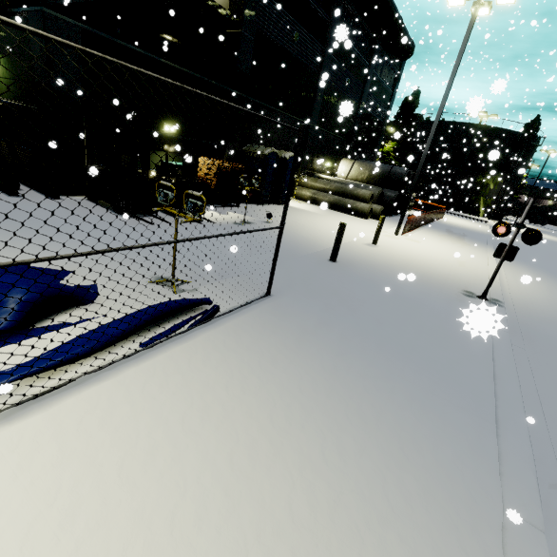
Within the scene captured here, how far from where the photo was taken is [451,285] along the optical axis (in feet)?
30.6

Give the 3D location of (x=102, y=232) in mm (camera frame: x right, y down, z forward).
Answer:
(-4602, -1196, 7981)

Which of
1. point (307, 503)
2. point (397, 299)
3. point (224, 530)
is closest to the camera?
point (224, 530)

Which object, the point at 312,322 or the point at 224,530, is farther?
the point at 312,322

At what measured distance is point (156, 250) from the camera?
7537 millimetres

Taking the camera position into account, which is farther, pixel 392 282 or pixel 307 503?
pixel 392 282

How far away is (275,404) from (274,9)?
19283 millimetres

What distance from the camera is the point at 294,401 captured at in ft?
11.5

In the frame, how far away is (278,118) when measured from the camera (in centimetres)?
1775

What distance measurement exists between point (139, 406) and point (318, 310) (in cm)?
365

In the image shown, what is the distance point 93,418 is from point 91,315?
218cm

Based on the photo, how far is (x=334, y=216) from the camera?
18.8 metres

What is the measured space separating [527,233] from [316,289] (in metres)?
5.73

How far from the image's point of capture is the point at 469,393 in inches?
171

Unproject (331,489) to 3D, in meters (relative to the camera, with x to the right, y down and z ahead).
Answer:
(0.46, 1.86, 2.62)

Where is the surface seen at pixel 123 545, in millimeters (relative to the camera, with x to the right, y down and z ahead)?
(-1040, 1787, 1992)

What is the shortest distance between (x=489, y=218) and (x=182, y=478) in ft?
173

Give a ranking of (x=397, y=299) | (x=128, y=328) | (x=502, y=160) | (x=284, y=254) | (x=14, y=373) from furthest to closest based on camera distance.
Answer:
(x=502, y=160), (x=284, y=254), (x=397, y=299), (x=128, y=328), (x=14, y=373)

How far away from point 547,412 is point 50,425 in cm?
666

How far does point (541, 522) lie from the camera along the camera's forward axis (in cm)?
270

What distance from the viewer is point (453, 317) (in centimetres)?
691

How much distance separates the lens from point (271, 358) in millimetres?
4176
